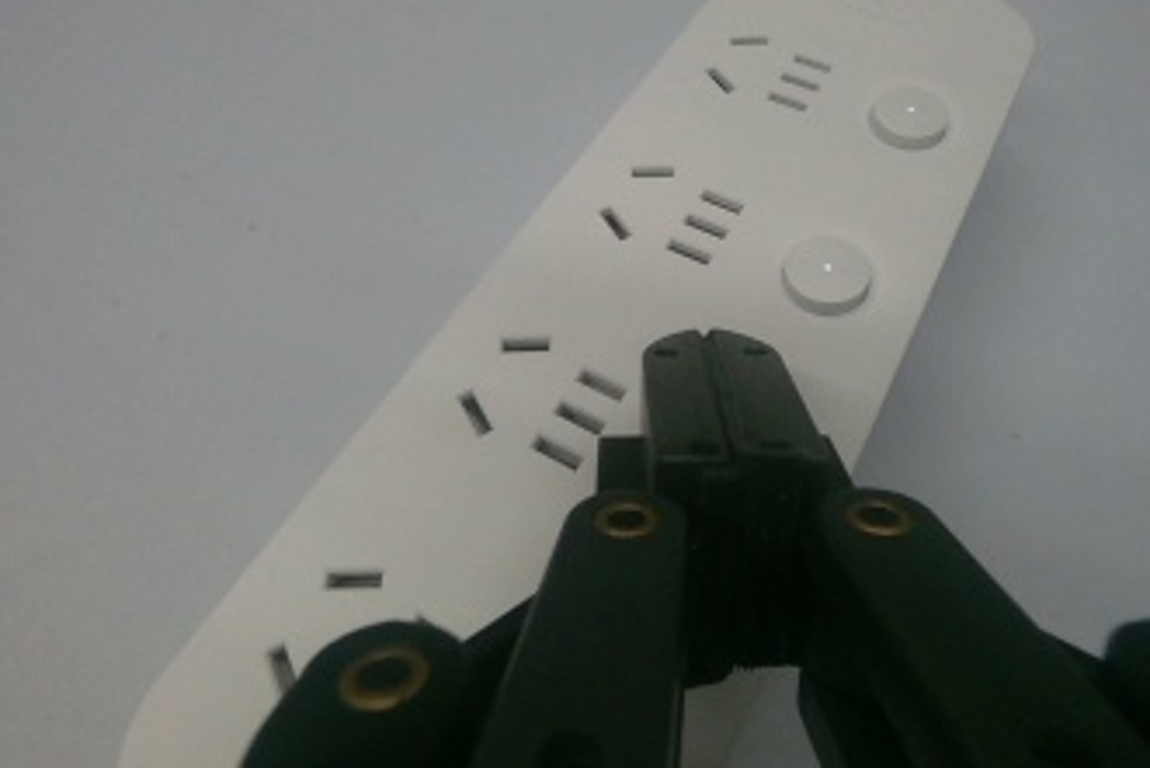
If someone blew on the power strip from the side facing the middle of the photo, which way would it drift in the image, right or left?
Right
If the power strip were pushed directly away from the centre of the photo, which way would it move in the image, right or left?
Right
